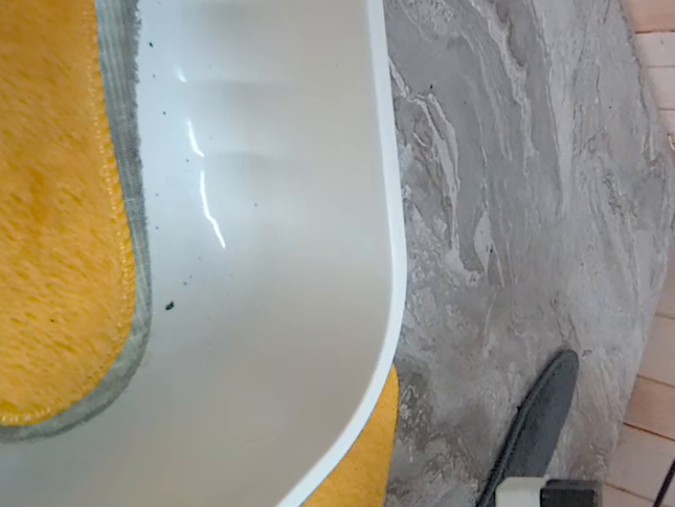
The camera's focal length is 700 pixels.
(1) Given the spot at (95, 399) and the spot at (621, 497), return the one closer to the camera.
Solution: The spot at (95, 399).
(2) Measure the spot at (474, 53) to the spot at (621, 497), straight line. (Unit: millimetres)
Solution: About 563 mm.
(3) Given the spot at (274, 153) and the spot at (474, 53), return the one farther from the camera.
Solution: The spot at (474, 53).
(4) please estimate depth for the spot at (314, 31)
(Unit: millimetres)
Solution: About 200 mm.
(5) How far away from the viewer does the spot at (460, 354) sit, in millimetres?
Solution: About 405 mm.
